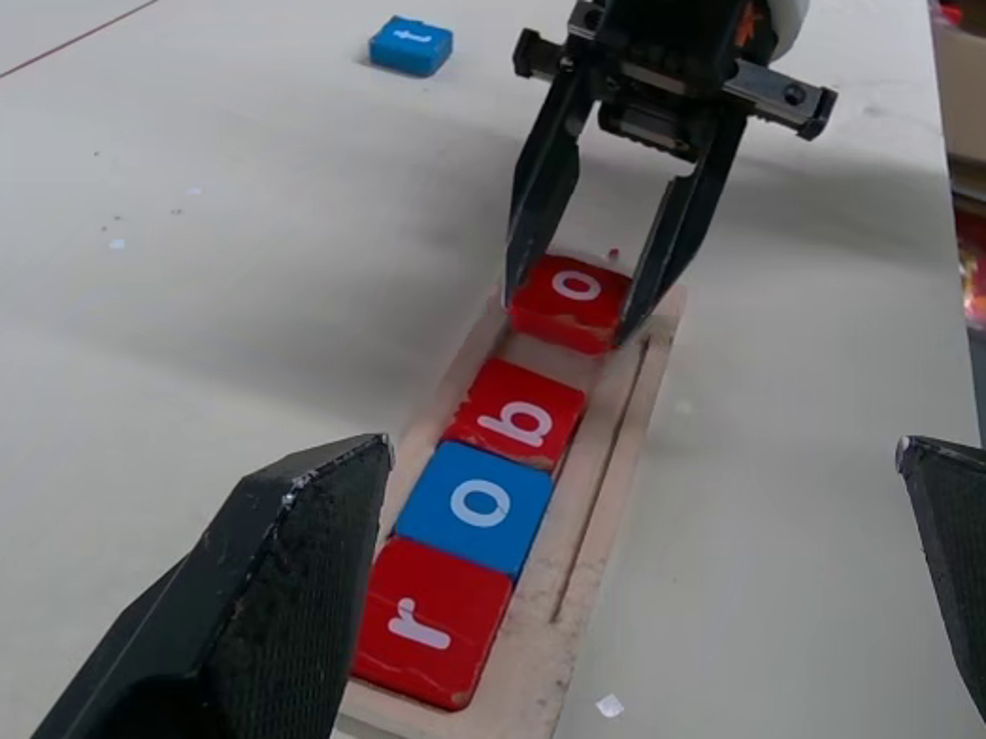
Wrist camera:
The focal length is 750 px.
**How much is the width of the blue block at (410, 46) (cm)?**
3.4

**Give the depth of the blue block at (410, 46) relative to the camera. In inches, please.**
13.0

